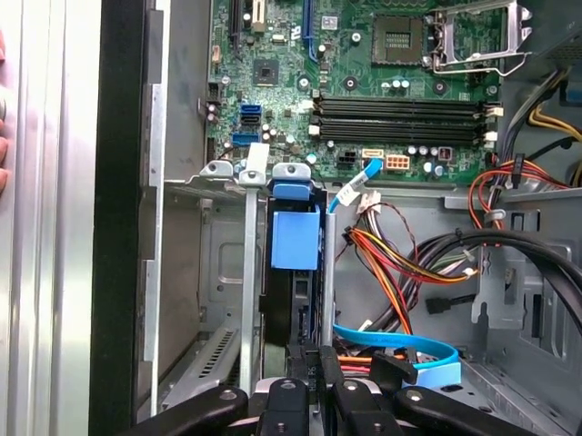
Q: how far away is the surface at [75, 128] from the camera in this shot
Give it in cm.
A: around 32.8 cm
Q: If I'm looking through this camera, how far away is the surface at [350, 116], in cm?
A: around 30.3 cm
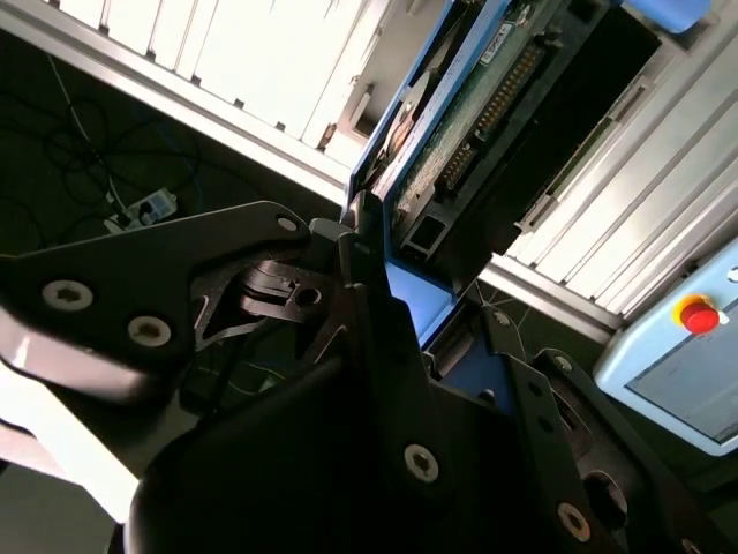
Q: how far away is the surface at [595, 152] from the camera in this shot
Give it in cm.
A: around 40.2 cm
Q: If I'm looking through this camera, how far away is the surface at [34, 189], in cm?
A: around 133.3 cm
